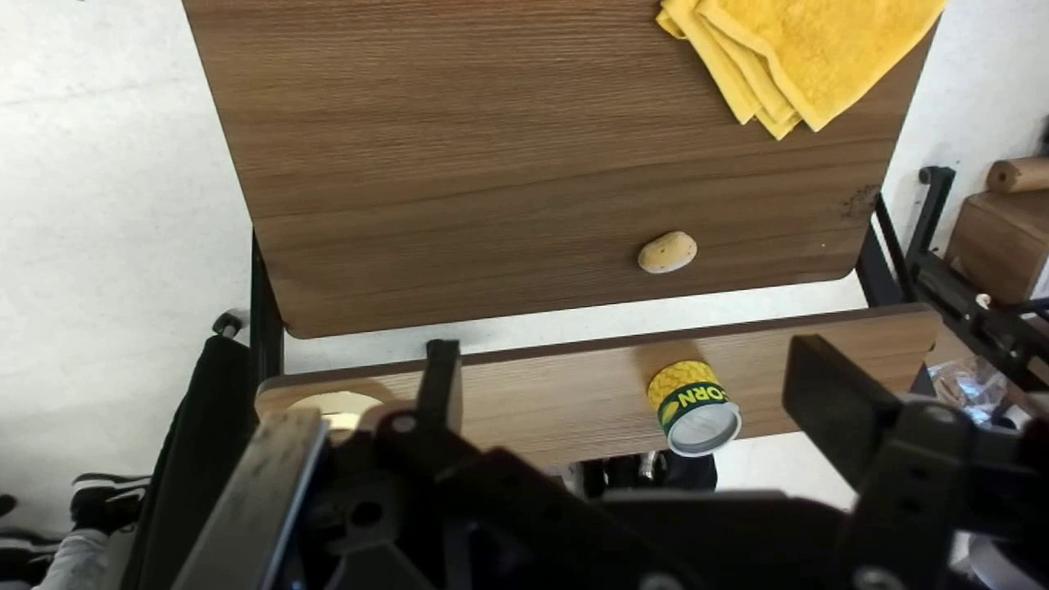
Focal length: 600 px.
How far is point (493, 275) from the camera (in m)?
0.627
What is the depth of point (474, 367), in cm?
57.6
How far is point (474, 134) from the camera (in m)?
0.537
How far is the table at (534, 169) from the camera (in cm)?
58.6
